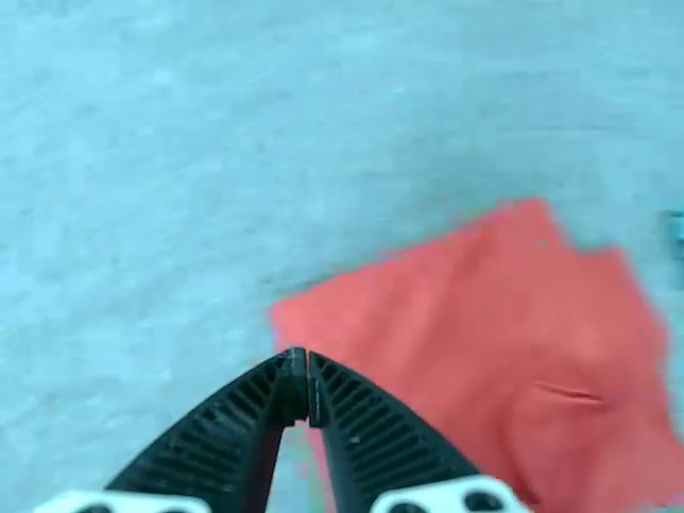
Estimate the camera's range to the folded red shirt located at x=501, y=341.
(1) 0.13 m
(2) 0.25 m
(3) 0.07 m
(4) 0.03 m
2
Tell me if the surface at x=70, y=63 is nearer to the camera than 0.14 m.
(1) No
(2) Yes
1
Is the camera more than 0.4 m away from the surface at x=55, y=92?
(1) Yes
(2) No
2
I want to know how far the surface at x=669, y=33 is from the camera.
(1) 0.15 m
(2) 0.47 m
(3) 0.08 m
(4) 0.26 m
4
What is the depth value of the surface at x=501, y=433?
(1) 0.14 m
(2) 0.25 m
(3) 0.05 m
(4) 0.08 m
2
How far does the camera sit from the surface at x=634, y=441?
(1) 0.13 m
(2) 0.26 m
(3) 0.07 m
2
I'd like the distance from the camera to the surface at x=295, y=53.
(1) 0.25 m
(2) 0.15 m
1
